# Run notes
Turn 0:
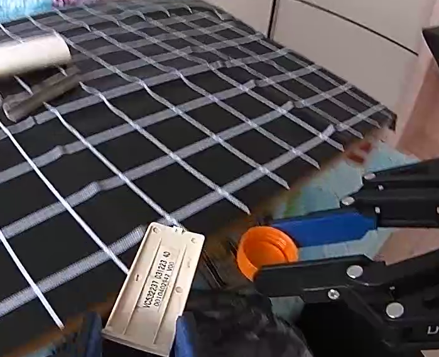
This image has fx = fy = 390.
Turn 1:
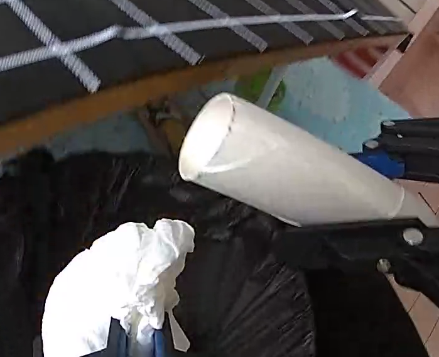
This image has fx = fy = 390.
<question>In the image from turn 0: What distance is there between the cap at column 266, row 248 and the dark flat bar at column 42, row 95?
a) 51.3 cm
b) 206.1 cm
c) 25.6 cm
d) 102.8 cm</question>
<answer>c)</answer>
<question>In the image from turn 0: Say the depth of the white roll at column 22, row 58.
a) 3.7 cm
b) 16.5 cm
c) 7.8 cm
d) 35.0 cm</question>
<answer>d)</answer>
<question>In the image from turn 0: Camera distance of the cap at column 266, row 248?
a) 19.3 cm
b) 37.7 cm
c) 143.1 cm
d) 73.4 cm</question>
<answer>a)</answer>
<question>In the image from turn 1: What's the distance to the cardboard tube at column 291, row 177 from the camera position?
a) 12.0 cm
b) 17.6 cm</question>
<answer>a)</answer>
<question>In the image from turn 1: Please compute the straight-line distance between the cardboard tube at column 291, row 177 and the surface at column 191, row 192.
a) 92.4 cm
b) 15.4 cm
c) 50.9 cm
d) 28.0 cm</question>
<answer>b)</answer>
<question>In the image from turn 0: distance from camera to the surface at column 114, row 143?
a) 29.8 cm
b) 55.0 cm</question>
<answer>a)</answer>
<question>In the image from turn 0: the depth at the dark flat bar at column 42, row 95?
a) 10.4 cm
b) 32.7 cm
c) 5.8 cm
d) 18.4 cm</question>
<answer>b)</answer>
